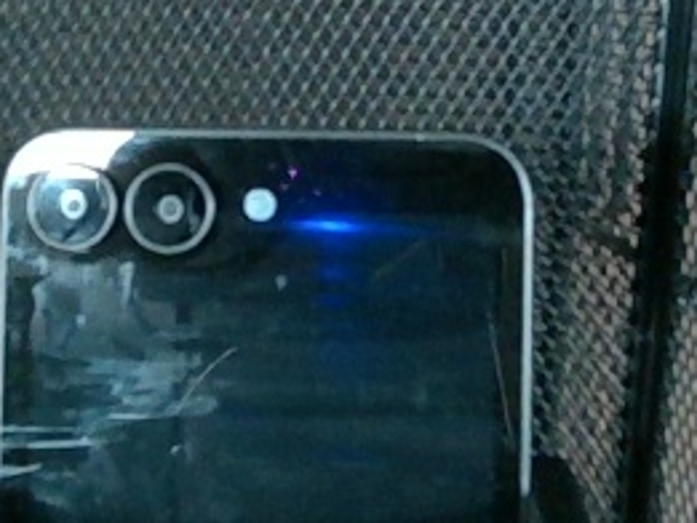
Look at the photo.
Q: Which is more close to camera, pixel (511,4) or the small squarish black phone at (263,388)?
A: The small squarish black phone at (263,388) sits closer.
Q: So how far away from us is pixel (594,428) in this picture (inches)?
A: Its depth is about 8.7 in.
Q: Now determine: pixel (479,198) or pixel (532,177), which is farther from the camera?
A: Pixel (532,177), I'd say.
Q: Tell me the distance between the camera and pixel (690,409). Report lengths in inches.
A: Pixel (690,409) sits about 7.1 in away.
Q: What's the depth to pixel (46,28) (inches)?
A: Maybe 11.1 in.
